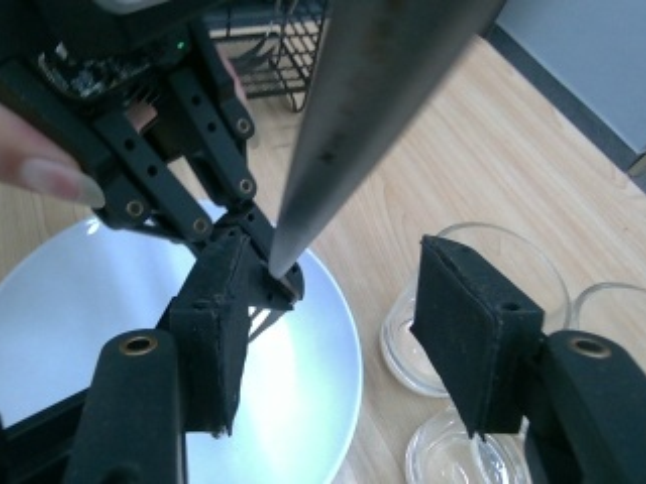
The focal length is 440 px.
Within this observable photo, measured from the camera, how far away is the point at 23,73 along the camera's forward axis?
109 mm

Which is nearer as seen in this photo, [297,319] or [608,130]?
[297,319]

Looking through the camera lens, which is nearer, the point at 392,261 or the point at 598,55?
the point at 392,261

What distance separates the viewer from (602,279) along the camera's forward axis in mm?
346

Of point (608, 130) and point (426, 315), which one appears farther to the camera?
point (608, 130)

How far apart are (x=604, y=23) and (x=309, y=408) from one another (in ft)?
5.190

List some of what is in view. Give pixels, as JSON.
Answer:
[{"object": "utensil", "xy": [364, 111]}]

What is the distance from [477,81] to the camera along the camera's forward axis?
468 mm

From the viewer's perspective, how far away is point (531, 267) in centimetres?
23.6

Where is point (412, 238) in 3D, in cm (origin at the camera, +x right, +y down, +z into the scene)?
(6.6, -0.2, 33.1)

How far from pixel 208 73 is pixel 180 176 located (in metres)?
0.186

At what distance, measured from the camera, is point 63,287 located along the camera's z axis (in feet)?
0.784

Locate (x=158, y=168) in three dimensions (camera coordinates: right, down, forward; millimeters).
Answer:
(-53, -24, 137)

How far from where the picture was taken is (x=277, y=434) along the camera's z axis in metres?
0.226

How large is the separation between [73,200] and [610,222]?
409mm

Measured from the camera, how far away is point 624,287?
0.231 m

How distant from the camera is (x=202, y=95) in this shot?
0.148 m
